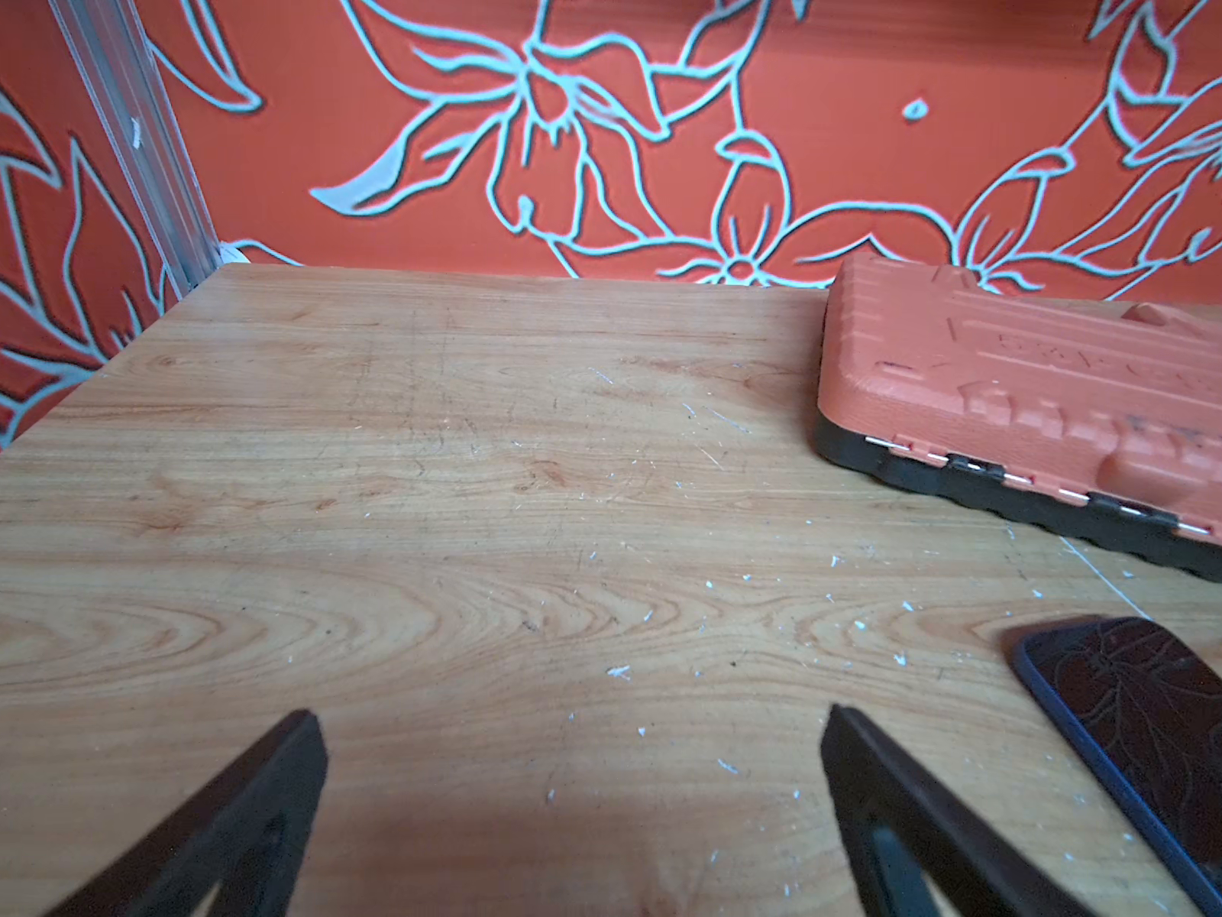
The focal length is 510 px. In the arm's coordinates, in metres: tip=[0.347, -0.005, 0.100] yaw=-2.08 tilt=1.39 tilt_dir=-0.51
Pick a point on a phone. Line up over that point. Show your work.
Phone: at (1168, 762)
Where the gripper would land: (557, 886)
Offset right in the picture ≈ 0.208 m
Offset up in the picture ≈ 0.033 m
Picture right, in the arm's axes = (cos(yaw), sin(yaw)) = (cos(-2.08), sin(-2.08)) = (-0.487, -0.873)
Picture up, in the arm's axes = (-sin(yaw), cos(yaw)) = (0.873, -0.487)
Move = offset right × picture right + offset up × picture up = 0.208 × (-0.487, -0.873) + 0.033 × (0.873, -0.487) = (-0.072, -0.198) m
Target = tip + move = (0.347, -0.005) + (-0.072, -0.198) = (0.275, -0.203) m
Distance to move = √((-0.072)² + (-0.198)²) = 0.211 m
Lined up before moving (within 0.02 m)? 0.211 ≥ 0.02, so no
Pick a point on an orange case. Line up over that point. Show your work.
Orange case: at (1137, 409)
Where the gripper would land: (557, 886)
Offset right in the picture ≈ 0.268 m
Offset up in the picture ≈ 0.156 m
Picture right, in the arm's axes = (cos(yaw), sin(yaw)) = (cos(-2.08), sin(-2.08)) = (-0.487, -0.873)
Picture up, in the arm's axes = (-sin(yaw), cos(yaw)) = (0.873, -0.487)
Move = offset right × picture right + offset up × picture up = 0.268 × (-0.487, -0.873) + 0.156 × (0.873, -0.487) = (0.006, -0.310) m
Target = tip + move = (0.347, -0.005) + (0.006, -0.310) = (0.353, -0.315) m
Distance to move = √(0.006² + (-0.310)²) = 0.310 m
Lined up before moving (within 0.02 m)? 0.310 ≥ 0.02, so no
